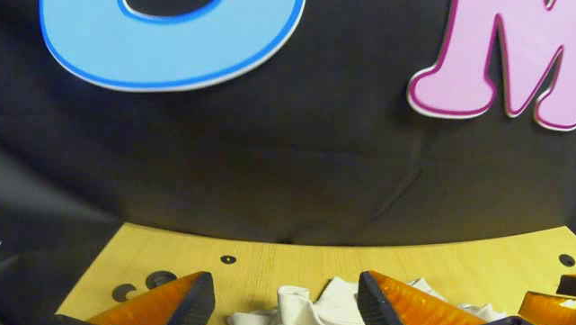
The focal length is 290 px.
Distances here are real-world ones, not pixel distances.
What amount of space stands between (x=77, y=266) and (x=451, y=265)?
73.9 centimetres

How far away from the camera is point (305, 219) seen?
39.9 cm

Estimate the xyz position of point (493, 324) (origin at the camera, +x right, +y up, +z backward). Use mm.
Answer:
(72, -67, -66)

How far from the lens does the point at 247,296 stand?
399 mm

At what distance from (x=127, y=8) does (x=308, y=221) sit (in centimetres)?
37.3

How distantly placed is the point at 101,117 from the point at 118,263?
0.31 meters

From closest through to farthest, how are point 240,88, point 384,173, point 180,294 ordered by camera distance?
1. point 180,294
2. point 240,88
3. point 384,173

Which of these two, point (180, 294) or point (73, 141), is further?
point (73, 141)

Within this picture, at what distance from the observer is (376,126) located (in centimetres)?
28.5

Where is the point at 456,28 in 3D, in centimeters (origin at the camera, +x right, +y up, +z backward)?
(16.1, 14.2, -21.1)

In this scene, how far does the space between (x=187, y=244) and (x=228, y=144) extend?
0.29 meters

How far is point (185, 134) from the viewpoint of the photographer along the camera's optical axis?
293mm

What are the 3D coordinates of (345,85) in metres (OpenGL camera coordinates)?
(0.053, 0.080, -0.254)

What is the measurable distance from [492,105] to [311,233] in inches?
12.81

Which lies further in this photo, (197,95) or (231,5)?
(197,95)

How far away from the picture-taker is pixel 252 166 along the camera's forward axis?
0.32 meters

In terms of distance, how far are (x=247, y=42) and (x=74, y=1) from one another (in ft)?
0.63

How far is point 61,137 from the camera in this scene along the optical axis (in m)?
0.29

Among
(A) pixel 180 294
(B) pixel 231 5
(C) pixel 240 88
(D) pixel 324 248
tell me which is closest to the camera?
(A) pixel 180 294

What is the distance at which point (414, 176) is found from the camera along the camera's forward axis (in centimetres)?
34.0

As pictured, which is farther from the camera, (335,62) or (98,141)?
(98,141)

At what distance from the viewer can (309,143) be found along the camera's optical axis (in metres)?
0.30

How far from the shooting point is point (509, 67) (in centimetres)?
22.9
